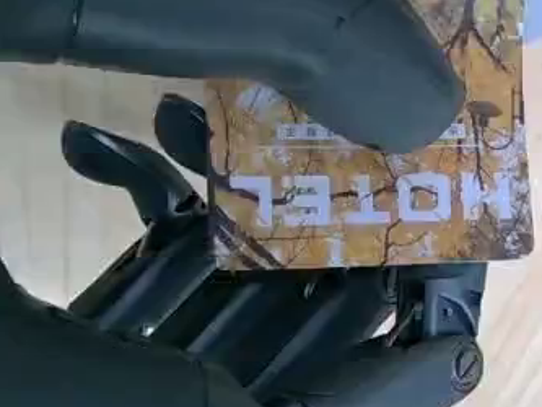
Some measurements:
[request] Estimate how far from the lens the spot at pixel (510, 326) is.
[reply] That's 22 cm.
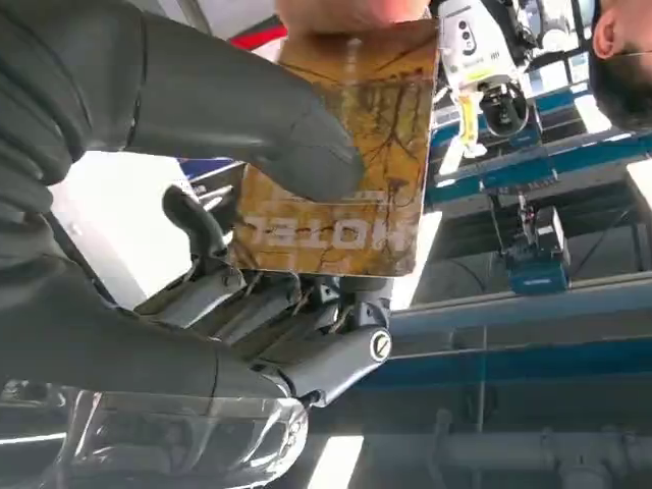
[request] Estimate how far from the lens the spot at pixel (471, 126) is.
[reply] That's 200 cm.
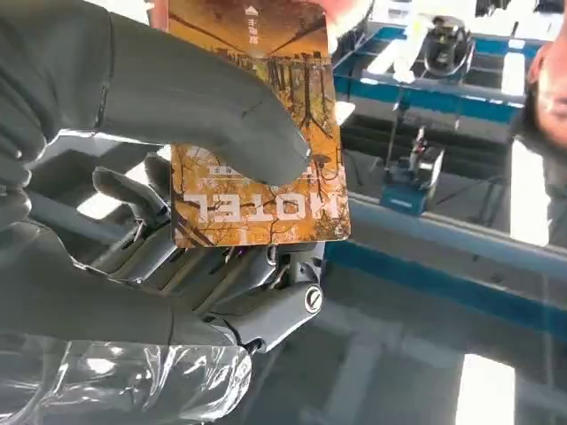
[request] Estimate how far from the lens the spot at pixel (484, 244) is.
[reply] That's 234 cm.
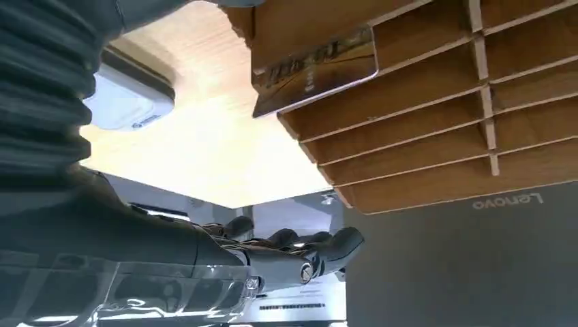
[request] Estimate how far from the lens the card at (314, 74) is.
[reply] That's 12 cm.
